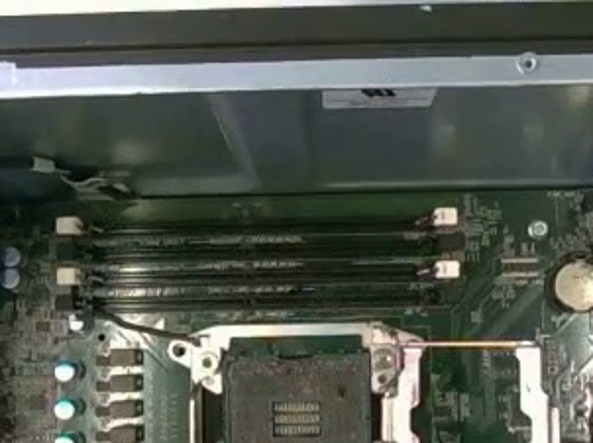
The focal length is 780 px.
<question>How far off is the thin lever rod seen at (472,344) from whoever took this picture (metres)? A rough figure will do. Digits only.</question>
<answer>0.31</answer>
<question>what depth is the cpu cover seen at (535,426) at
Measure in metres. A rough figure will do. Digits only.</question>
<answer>0.30</answer>
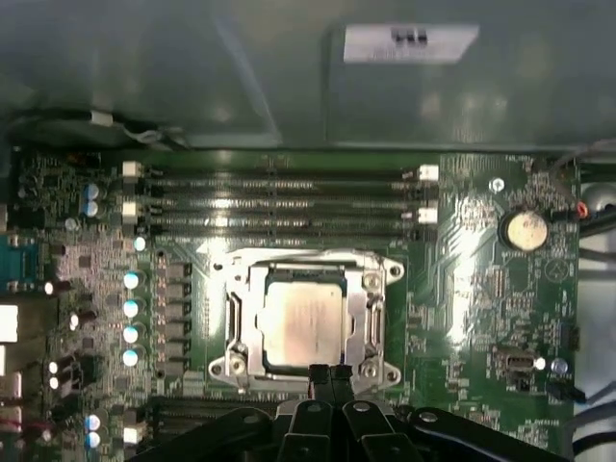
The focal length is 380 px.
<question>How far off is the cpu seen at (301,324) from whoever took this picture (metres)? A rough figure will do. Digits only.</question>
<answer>0.20</answer>
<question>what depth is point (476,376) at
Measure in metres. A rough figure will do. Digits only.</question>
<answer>0.20</answer>
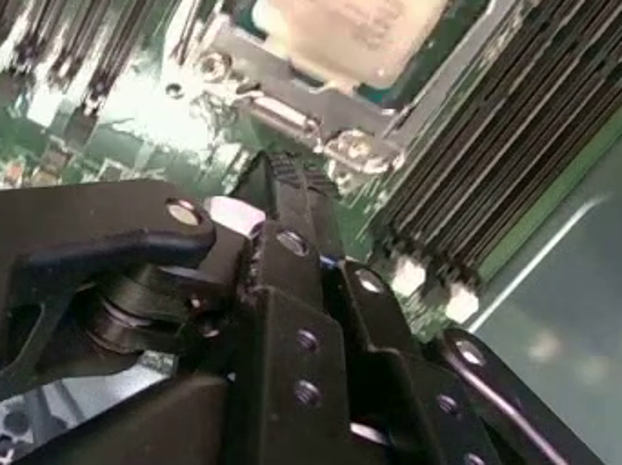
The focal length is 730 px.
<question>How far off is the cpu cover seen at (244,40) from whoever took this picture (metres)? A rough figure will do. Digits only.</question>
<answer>0.19</answer>
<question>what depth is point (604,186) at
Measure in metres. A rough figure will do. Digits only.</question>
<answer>0.22</answer>
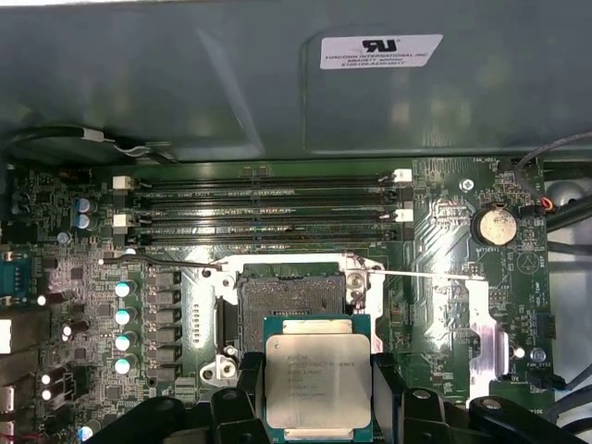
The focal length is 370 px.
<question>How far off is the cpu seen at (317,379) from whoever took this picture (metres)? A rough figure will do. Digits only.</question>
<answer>0.15</answer>
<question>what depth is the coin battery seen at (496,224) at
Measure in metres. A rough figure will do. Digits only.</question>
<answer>0.20</answer>
